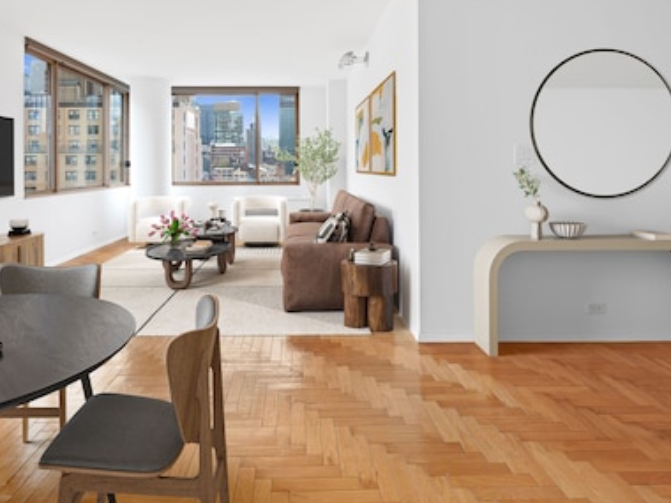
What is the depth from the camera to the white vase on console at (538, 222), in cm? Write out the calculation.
Edge pixels: (535, 200), (542, 239)
Physical span across the line of sight ≈ 25.7 cm
Span in pixels = sqrt((542 - 535)^2 + (239 - 200)^2) = 40 px
Focal length ≈ 560 px
Depth = focal length * physical span / span in pixels = 560 * 25.7 / 40 = 359.8 cm
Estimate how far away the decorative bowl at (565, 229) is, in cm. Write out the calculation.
Edge pixels: (549, 228), (586, 229)
Physical span across the line of sight ≈ 24.1 cm
Span in pixels = sqrt((586 - 549)^2 + (229 - 228)^2) = 37 px
Depth = focal length * physical span / span in pixels = 560 * 24.1 / 37 = 364.8 cm
